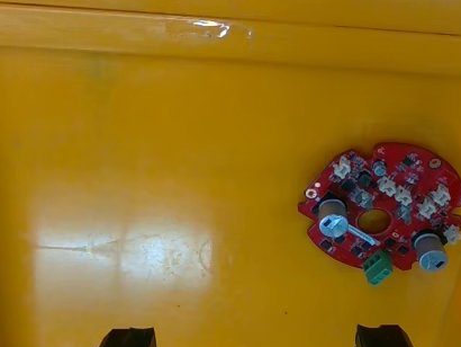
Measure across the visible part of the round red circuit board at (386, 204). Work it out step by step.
Actual span ≈ 8.5 cm
Opposite edges: (304, 201), (453, 208)
Apparent span = √((453 − 304)² + (208 − 201)²) = 149 px
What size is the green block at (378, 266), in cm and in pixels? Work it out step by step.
Actual span ≈ 1.9 cm
Opposite edges: (367, 277), (390, 255)
Apparent span = √((390 − 367)² + (277 − 255)²) = 32 px
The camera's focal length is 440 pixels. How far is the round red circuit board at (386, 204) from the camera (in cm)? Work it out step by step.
Depth = focal length × actual span ÷ apparent span = 440 × 8.5 ÷ 149 = 25.1 cm
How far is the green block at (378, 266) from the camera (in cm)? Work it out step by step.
Depth = focal length × actual span ÷ apparent span = 440 × 1.9 ÷ 32 = 26.1 cm
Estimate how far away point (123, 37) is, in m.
0.159
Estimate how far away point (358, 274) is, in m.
0.281
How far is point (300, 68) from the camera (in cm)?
22.9
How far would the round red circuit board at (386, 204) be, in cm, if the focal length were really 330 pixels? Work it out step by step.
Depth = focal length × actual span ÷ apparent span = 330 × 8.5 ÷ 149 = 18.8 cm
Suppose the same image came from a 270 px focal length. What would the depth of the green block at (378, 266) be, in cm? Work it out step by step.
Depth = focal length × actual span ÷ apparent span = 270 × 1.9 ÷ 32 = 16.0 cm
